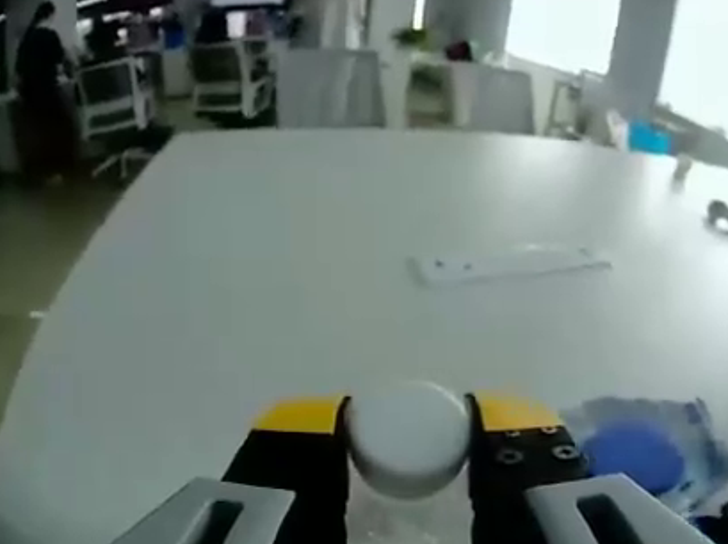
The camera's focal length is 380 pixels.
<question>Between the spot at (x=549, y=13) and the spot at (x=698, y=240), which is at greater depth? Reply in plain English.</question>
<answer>The spot at (x=549, y=13) is further away.</answer>
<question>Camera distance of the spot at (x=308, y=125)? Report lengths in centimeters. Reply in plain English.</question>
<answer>136 centimeters.</answer>
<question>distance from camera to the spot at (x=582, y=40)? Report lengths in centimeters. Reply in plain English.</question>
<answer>I'd say 248 centimeters.</answer>
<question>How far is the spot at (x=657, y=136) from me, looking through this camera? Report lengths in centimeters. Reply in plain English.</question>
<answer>Roughly 129 centimeters.</answer>
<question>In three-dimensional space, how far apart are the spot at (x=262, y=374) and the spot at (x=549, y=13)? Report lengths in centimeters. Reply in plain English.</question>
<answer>Best guess: 412 centimeters.</answer>
